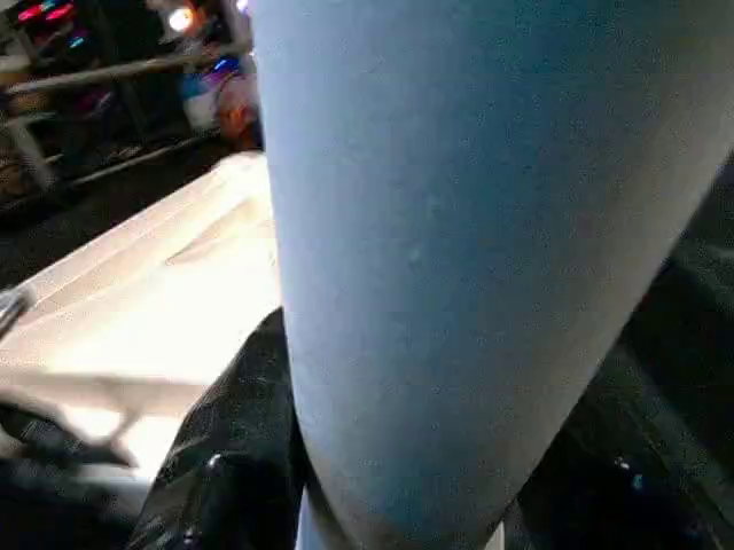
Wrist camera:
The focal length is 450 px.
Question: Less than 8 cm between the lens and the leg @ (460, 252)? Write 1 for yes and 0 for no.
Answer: 1

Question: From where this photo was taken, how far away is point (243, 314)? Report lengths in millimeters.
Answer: About 291 mm from the camera.

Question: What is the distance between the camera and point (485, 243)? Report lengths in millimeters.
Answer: Depth: 46 mm.

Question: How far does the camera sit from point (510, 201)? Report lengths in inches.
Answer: Maybe 1.7 in.

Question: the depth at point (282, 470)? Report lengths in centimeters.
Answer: I'd estimate 6.5 cm.

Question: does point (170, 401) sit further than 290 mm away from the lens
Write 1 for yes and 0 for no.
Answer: 0

